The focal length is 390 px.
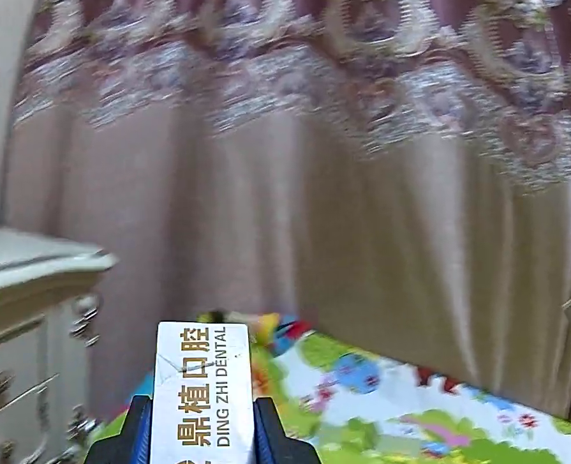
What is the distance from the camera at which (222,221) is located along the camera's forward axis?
703 millimetres

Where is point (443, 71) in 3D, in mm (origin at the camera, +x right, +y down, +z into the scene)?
(298, -299, 639)

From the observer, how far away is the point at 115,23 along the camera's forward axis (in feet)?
2.12

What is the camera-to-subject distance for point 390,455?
0.51 meters

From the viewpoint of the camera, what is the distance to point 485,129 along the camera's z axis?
0.63 metres

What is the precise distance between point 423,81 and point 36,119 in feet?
2.59

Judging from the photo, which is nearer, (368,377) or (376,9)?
(376,9)

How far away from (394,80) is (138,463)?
68.4 cm

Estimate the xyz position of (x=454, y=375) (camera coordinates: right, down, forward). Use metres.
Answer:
(0.353, 0.265, 0.705)

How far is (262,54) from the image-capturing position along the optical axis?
68.6 cm

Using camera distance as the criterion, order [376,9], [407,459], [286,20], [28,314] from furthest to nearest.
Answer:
1. [286,20]
2. [376,9]
3. [407,459]
4. [28,314]

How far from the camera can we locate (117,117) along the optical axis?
68.2cm

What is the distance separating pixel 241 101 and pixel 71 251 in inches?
15.17

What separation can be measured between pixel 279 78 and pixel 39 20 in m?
0.60

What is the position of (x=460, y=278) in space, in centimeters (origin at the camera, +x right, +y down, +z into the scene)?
(32.5, 7.1, 67.2)

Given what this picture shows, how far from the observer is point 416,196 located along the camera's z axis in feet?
2.17

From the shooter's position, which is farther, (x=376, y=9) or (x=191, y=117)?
(x=191, y=117)

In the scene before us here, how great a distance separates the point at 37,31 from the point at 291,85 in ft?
2.01

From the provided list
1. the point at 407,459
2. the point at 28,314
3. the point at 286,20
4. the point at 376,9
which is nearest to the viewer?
the point at 28,314

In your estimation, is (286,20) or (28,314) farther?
(286,20)

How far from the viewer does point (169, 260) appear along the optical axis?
29.60 inches

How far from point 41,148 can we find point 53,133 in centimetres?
4.7

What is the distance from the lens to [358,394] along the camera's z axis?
0.70 m
